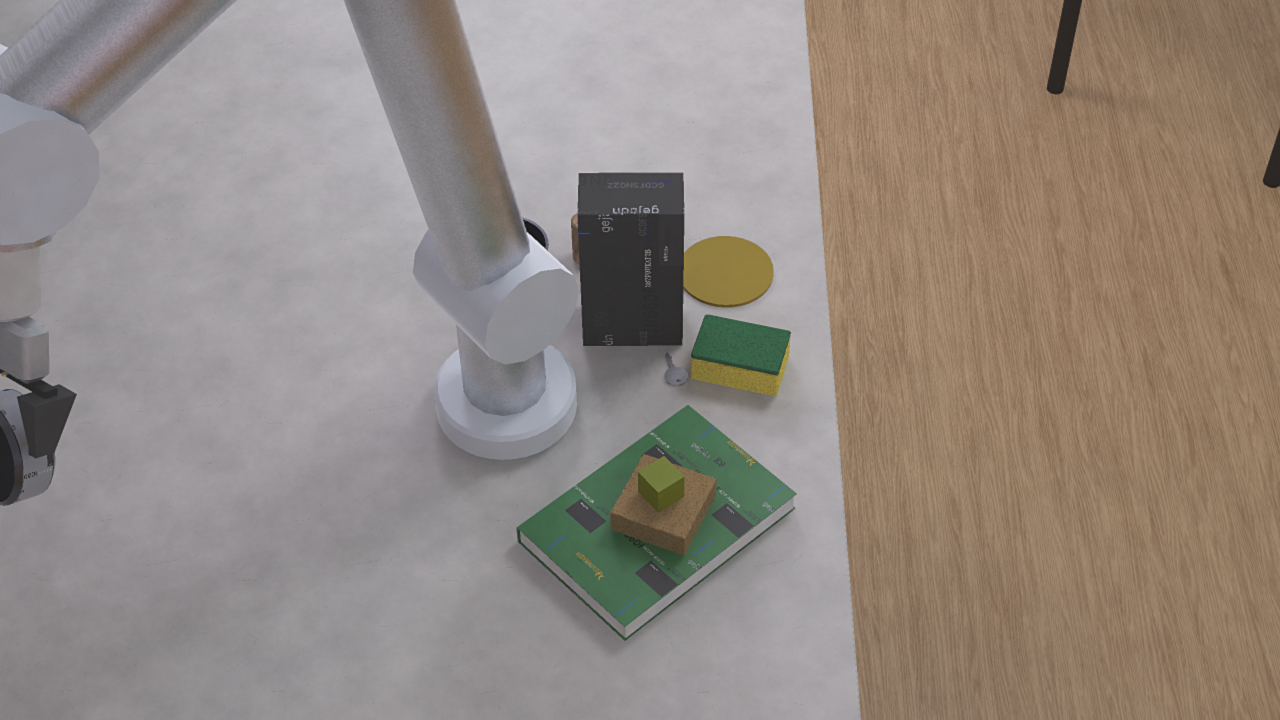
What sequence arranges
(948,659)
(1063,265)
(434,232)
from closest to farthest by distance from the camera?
1. (434,232)
2. (948,659)
3. (1063,265)

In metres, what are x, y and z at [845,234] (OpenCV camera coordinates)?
(0.314, -0.192, 2.946)

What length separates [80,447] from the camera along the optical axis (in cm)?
184.7

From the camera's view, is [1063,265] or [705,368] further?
[1063,265]

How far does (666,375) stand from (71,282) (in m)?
0.628

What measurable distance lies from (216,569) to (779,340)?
0.577m

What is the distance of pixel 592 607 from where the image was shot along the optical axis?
172.0 cm

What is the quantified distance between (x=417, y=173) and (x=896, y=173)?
1582 mm

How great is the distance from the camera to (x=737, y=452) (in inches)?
71.18

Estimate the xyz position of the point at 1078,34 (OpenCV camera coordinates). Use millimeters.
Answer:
(742, -551, 3258)

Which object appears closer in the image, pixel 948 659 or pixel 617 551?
pixel 617 551

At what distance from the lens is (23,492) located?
144.6cm

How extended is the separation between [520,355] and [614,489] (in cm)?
15.6

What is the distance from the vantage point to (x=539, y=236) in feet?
6.571

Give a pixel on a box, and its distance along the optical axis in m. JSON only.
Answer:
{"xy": [631, 258], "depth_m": 1.834}

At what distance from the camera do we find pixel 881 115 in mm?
3126

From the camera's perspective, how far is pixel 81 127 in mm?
1343

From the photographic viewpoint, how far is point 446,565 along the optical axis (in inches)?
69.00
